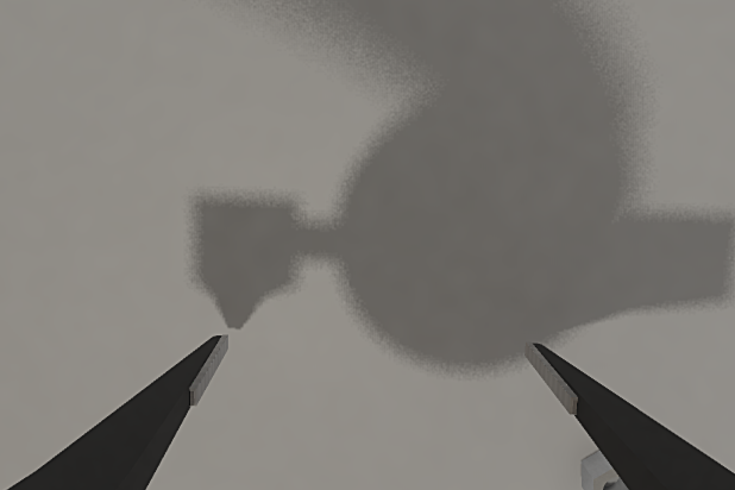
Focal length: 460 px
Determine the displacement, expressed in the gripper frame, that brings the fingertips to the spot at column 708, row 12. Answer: 3.9 inches right / 4.0 inches up / 0.3 inches forward
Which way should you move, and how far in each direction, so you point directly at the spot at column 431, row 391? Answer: 0.7 inches right / 0.8 inches down
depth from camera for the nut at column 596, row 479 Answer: 5.8 inches
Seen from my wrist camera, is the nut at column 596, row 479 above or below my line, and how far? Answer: 1.7 inches down
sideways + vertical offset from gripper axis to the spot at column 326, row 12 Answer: 0.6 inches left / 4.0 inches up
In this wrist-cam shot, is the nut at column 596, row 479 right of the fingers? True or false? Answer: True
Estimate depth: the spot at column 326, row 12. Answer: 5.6 inches
